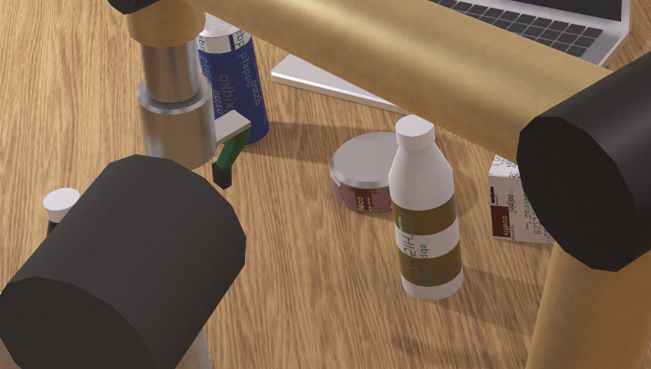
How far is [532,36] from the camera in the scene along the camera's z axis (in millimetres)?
1457

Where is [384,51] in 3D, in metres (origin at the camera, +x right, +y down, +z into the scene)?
(0.031, -0.069, 0.731)

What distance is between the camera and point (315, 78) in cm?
145.0

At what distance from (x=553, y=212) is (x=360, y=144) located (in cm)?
67.8

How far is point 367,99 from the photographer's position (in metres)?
1.411

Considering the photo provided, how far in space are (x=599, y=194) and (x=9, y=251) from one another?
2.691 ft

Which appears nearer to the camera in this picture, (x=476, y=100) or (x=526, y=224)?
(x=476, y=100)

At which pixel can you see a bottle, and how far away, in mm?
(424, 213), 1118 mm

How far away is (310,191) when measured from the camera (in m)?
1.316

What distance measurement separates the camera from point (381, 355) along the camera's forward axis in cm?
112.8

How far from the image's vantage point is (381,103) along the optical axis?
1.402 m

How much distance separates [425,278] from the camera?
115.9 centimetres

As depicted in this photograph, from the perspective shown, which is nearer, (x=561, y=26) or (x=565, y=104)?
(x=565, y=104)

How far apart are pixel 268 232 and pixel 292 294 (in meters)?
0.091

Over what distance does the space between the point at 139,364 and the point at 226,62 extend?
72.9 centimetres

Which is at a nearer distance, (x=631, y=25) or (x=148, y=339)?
(x=148, y=339)

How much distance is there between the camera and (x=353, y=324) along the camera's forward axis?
3.814 ft

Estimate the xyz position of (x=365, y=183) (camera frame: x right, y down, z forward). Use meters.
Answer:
(0.036, -0.001, 1.257)
